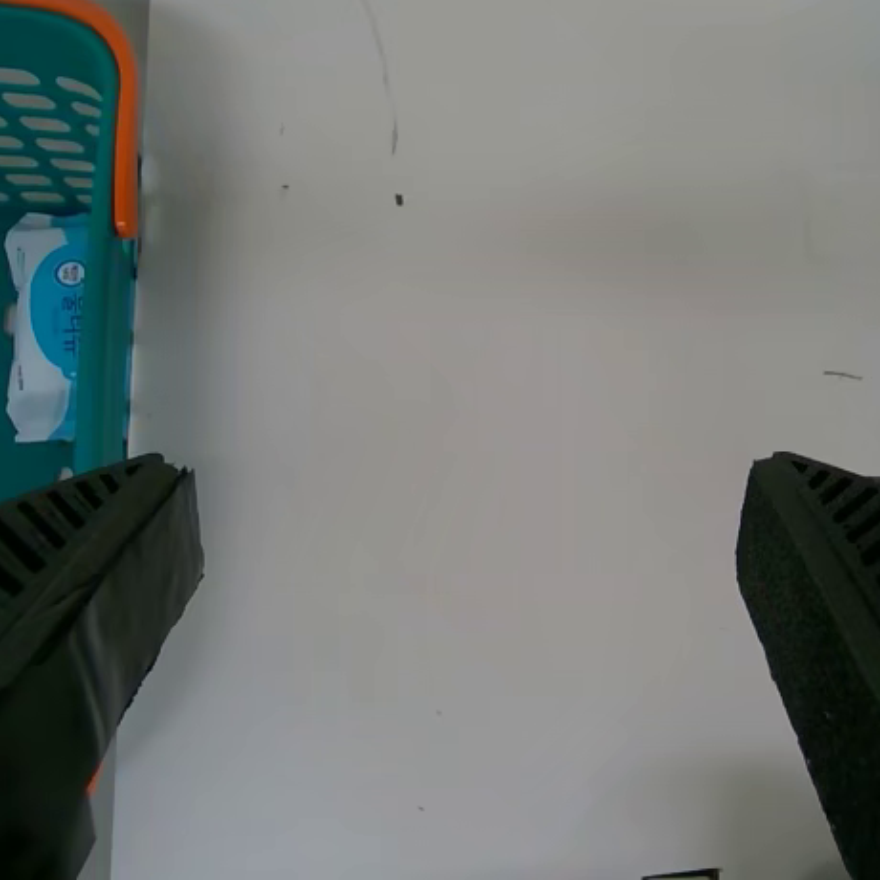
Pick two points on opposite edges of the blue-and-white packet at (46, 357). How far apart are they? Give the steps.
Actual span ≈ 14.3 cm
Endpoints: (46, 215), (46, 440)
Span in pixels = 440 − 215 = 225 px
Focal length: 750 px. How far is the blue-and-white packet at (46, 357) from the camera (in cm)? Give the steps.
Distance from the camera = focal length × actual span / span in pixels = 750 × 14.3 / 225 = 47.7 cm
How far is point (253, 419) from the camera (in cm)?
36.0
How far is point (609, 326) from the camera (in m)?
0.40
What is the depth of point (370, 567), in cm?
35.4
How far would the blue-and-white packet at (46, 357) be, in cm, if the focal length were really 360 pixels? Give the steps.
Distance from the camera = focal length × actual span / span in pixels = 360 × 14.3 / 225 = 22.9 cm
